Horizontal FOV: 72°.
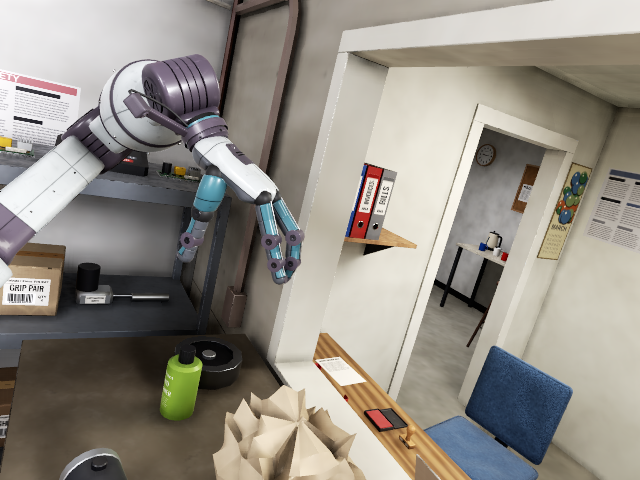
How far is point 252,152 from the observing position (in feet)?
4.85

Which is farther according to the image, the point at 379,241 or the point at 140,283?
the point at 379,241

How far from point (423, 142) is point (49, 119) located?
5.561 feet

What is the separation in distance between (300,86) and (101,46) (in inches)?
31.86

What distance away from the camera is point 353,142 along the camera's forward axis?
1080mm

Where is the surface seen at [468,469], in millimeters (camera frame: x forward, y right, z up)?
(1993, 675, -1044)

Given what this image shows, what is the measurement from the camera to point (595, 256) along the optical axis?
3.08 metres

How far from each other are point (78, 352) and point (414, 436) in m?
1.23

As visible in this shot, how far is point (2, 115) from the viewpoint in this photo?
1.46 meters

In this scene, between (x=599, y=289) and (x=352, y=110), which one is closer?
(x=352, y=110)

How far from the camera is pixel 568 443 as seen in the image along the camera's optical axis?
313.1 cm

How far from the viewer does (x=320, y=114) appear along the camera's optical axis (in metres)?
1.11

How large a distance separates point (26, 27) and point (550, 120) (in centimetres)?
274.2

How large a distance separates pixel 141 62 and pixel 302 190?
54.8cm

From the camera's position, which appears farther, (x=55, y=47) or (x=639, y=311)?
(x=639, y=311)

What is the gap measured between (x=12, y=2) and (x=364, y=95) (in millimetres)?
1191

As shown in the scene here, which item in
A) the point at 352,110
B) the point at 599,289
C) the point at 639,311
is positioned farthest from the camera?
the point at 599,289

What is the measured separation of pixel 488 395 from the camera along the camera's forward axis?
7.644 ft

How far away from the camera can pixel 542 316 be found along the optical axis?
11.071 feet

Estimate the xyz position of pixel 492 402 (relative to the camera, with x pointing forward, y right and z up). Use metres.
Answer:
(2.311, 0.910, -0.857)

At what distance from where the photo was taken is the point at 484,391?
7.703ft

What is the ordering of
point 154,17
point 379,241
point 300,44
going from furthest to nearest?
point 379,241 → point 154,17 → point 300,44

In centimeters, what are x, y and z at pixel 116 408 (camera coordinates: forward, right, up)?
(90.5, -42.0, -34.8)
